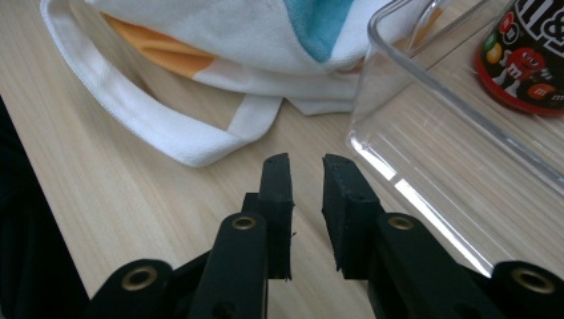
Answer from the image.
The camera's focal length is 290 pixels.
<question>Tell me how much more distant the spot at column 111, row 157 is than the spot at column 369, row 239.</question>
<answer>9.0 cm.</answer>
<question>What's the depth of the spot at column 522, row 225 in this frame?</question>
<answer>13.6 cm.</answer>
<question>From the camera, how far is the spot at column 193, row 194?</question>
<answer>About 15.3 cm from the camera.</answer>
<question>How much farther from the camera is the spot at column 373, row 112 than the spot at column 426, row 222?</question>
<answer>By about 2.5 cm.</answer>
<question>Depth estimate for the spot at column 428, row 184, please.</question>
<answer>Estimated at 14.6 cm.</answer>
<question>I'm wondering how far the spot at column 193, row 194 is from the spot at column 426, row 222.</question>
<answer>11.8 cm</answer>
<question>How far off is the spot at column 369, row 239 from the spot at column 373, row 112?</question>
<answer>Roughly 10.5 cm in a straight line.</answer>
